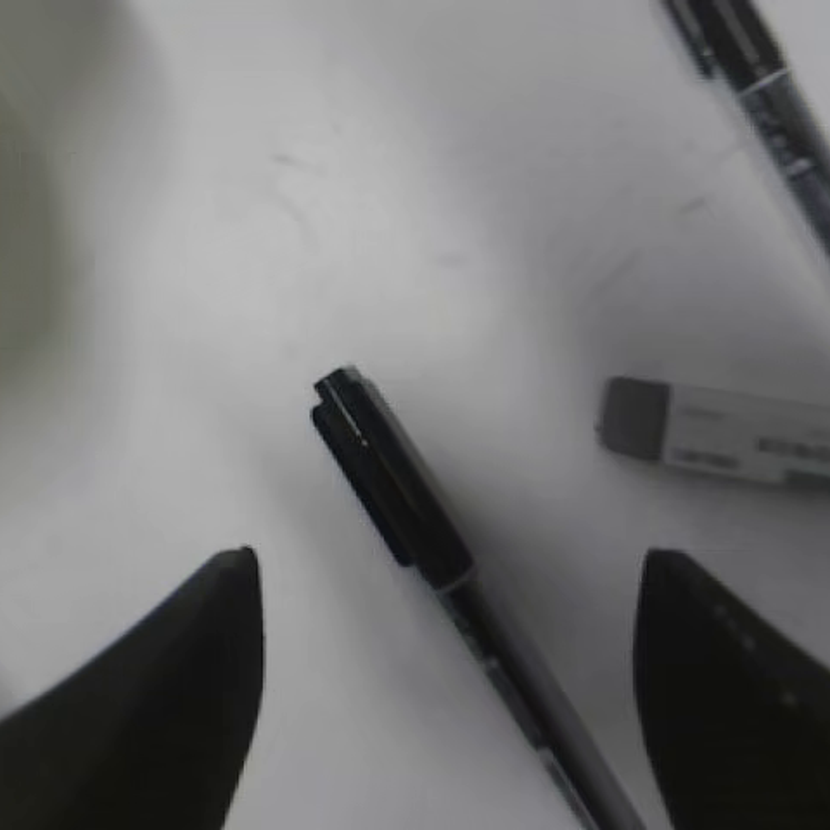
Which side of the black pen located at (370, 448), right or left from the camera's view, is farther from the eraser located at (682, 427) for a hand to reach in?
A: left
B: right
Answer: A
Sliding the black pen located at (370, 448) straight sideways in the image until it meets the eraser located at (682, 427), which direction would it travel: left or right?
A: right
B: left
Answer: A
